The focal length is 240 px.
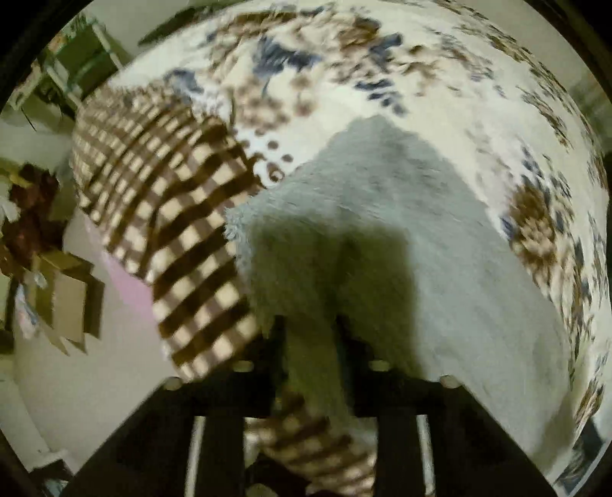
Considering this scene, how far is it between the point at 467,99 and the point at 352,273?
342 millimetres

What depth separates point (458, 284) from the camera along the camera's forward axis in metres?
0.162

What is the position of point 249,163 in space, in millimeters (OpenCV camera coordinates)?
(-51, -87, 194)

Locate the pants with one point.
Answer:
(402, 229)

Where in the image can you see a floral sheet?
(439, 69)

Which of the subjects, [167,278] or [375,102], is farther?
[375,102]

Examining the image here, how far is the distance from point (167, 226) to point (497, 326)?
32.1 cm

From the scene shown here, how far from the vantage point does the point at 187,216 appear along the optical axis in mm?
184

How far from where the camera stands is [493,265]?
168 mm

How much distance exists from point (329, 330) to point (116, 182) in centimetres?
27.9

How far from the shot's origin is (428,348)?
0.153 meters

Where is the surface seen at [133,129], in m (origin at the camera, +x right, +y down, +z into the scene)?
(-0.229, -0.173, 0.209)

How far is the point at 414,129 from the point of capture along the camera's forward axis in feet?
0.691

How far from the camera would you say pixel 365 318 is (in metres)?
0.151

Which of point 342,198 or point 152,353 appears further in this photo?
point 152,353

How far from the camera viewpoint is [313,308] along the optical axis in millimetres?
149

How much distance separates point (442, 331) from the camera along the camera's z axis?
15.6 cm

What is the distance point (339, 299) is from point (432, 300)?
0.076m

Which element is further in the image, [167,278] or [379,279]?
[167,278]
